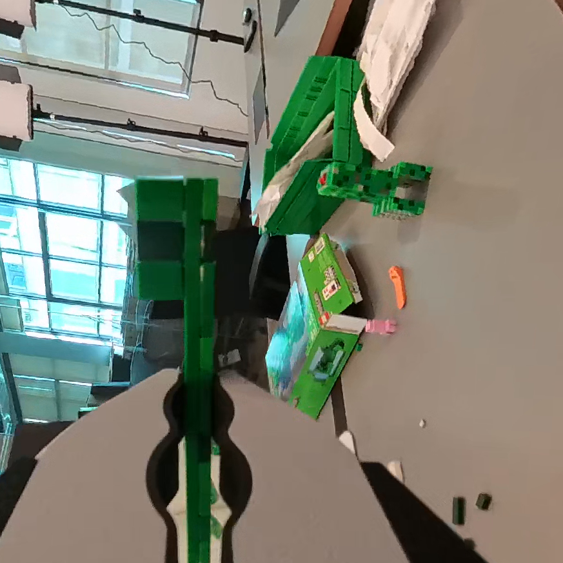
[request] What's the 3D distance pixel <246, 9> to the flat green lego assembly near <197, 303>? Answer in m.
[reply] 2.211m.
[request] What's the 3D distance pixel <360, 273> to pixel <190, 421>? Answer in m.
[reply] 0.891m.
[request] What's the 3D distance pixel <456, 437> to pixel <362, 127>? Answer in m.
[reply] 0.569m.
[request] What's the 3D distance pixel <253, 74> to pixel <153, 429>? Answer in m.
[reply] 1.877m.
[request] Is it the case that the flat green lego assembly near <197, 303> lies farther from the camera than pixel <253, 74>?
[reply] No.
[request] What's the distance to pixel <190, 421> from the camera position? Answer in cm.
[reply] 11.7cm.
